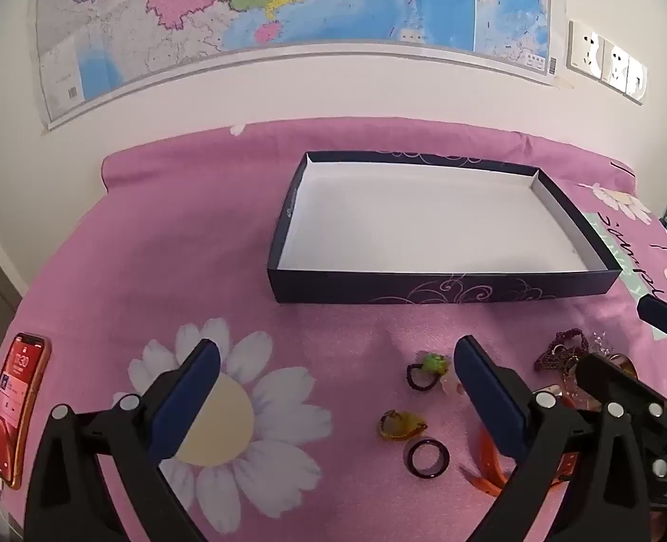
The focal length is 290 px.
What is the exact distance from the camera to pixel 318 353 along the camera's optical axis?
0.171 m

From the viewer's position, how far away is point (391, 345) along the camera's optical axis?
17.2cm

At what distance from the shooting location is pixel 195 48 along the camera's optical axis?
281 mm

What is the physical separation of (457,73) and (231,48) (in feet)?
1.032

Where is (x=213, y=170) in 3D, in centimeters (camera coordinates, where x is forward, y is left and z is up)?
(37.0, 17.2, 14.2)

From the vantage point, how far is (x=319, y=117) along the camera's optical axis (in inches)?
14.36

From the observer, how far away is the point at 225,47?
0.940ft

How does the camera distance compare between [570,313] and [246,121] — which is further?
[246,121]

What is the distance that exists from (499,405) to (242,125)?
16.64 inches

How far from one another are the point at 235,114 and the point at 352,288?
0.333 m

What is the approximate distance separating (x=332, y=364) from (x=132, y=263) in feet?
0.696

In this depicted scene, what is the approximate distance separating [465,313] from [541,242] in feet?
0.446

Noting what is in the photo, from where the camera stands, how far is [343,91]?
339mm

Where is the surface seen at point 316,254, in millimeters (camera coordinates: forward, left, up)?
(230, 14, 13)

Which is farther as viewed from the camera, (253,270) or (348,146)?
(348,146)

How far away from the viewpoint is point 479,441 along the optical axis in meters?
0.124

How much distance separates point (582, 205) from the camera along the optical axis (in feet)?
0.922

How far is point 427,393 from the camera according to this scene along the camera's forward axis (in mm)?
149

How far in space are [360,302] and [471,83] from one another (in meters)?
0.358

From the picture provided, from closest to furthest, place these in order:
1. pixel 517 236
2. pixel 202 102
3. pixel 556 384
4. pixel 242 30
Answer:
1. pixel 556 384
2. pixel 517 236
3. pixel 242 30
4. pixel 202 102

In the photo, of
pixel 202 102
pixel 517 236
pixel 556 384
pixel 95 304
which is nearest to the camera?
pixel 556 384

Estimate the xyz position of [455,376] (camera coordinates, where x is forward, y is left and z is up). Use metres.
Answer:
(0.154, -0.072, -0.064)

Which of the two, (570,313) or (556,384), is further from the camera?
(570,313)
